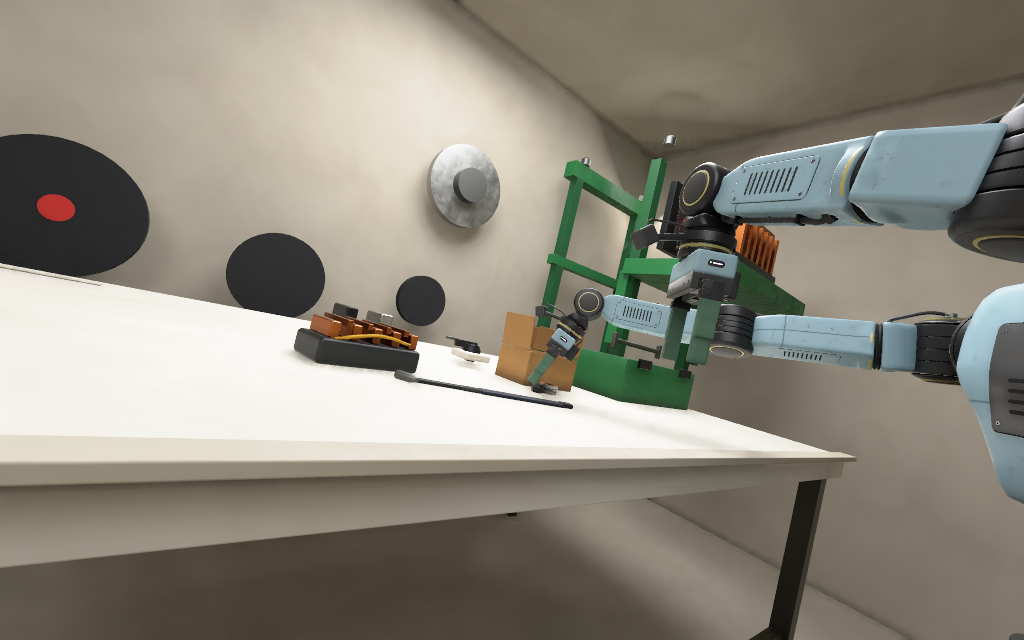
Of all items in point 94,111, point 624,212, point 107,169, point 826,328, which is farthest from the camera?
point 624,212

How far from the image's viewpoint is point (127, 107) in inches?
59.97

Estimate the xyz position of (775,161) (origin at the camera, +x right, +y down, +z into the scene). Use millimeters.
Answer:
(273, -164, 430)

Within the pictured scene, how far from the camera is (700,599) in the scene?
172.1 cm

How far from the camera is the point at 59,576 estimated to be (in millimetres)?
1092

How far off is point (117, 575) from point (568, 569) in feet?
4.827

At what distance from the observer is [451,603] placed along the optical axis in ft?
4.404

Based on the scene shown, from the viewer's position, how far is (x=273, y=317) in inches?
51.66

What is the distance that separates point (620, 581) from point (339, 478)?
178.6 centimetres

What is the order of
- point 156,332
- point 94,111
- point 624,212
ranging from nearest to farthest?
1. point 156,332
2. point 94,111
3. point 624,212

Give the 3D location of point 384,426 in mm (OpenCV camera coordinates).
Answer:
(-132, 110, 430)

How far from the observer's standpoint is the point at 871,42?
74.15 inches

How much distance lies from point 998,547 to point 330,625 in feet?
8.219

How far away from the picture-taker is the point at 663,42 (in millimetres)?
2166

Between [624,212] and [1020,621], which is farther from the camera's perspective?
[624,212]

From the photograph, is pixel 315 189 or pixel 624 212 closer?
pixel 315 189

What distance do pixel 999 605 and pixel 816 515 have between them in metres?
1.302

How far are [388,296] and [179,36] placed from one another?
129.1 cm

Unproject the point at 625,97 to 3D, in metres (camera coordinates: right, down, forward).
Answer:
(0.736, -1.443, 2.694)

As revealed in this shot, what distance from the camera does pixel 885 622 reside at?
6.117ft

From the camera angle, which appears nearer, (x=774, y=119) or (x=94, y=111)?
(x=94, y=111)

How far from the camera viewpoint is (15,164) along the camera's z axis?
1.258 m

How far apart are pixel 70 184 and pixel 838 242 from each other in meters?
3.356
